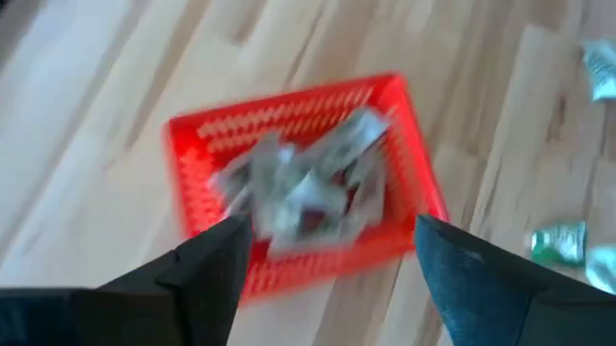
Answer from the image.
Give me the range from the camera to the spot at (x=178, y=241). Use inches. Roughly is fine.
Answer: The spot at (x=178, y=241) sits about 9 in away.
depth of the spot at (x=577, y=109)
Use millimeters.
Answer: Roughly 275 mm.
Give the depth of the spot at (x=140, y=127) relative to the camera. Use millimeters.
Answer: 234 mm, roughly.
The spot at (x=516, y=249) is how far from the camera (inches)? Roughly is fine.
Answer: 10 in.
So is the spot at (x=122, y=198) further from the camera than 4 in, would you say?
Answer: yes
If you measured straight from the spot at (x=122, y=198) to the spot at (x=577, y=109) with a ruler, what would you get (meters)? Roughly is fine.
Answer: It's about 0.39 m.
